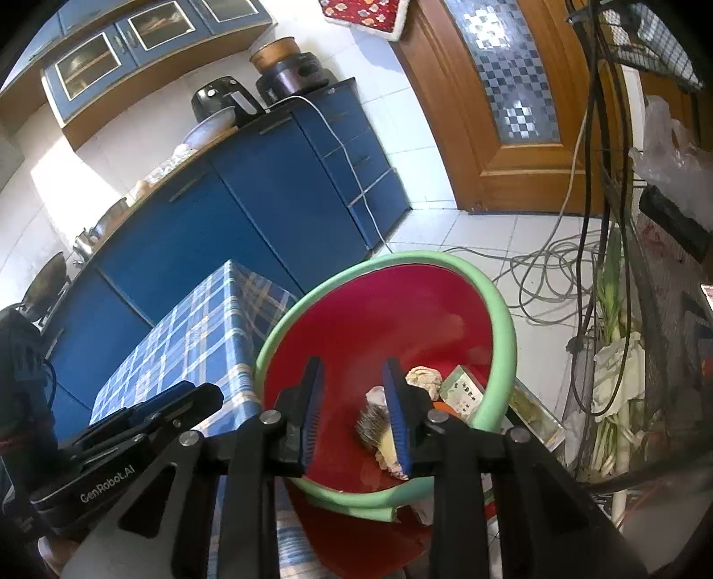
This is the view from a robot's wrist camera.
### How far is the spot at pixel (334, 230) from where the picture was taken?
Roughly 109.5 cm.

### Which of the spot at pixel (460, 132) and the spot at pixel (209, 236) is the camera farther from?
The more distant is the spot at pixel (460, 132).

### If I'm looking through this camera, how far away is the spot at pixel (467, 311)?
It's roughly 25.6 cm from the lens.

